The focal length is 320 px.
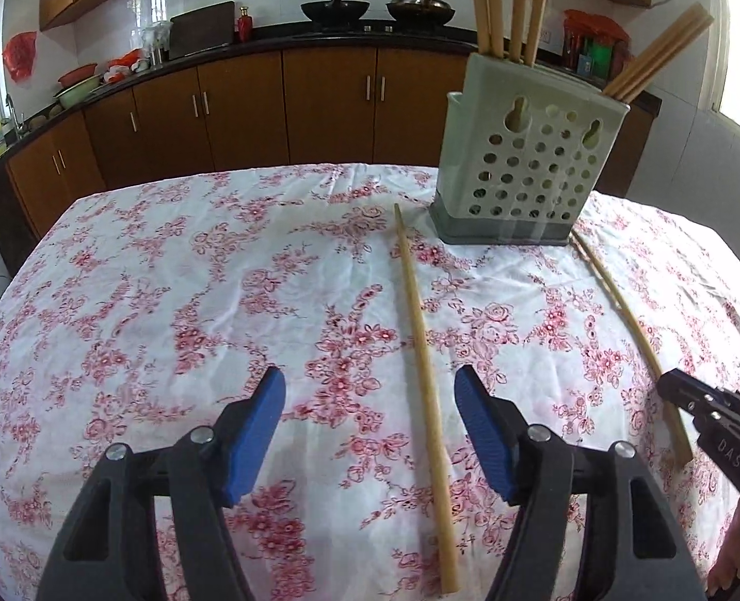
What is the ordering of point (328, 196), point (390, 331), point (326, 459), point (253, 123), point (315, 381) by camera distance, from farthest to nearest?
point (253, 123), point (328, 196), point (390, 331), point (315, 381), point (326, 459)

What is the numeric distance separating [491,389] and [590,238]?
22.3cm

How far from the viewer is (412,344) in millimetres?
177

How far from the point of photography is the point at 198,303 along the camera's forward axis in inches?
7.46

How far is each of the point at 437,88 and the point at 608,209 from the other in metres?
1.08

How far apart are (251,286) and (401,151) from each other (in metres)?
1.31

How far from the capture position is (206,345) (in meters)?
0.17

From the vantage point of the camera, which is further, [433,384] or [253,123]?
[253,123]

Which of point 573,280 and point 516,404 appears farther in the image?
point 573,280

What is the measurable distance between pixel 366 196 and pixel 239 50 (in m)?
1.23

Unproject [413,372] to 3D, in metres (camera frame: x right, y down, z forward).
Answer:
(0.023, 0.038, 0.165)

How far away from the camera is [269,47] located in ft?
3.01

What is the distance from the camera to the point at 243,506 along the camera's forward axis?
4.42 inches

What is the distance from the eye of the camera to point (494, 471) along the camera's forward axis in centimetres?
7.5

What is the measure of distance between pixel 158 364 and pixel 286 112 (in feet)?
4.32

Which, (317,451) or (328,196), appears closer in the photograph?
(317,451)

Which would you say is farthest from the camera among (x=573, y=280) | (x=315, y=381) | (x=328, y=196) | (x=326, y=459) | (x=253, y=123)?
(x=253, y=123)

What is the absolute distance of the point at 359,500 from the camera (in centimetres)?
11.9

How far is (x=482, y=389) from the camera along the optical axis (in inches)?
3.90

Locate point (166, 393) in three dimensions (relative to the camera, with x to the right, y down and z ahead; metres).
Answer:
(-0.113, 0.052, 0.145)

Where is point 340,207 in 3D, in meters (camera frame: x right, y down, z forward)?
(-0.026, -0.081, 0.268)

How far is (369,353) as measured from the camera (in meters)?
0.17

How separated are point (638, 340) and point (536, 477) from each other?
0.20 metres
